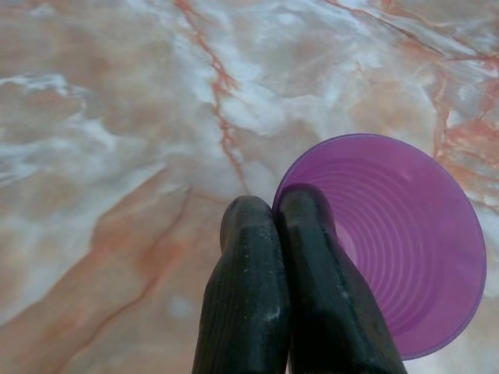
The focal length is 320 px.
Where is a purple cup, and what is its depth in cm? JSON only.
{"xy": [409, 231], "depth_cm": 13.3}
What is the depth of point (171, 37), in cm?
28.8
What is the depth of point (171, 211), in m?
0.192
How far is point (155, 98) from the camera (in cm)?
24.2
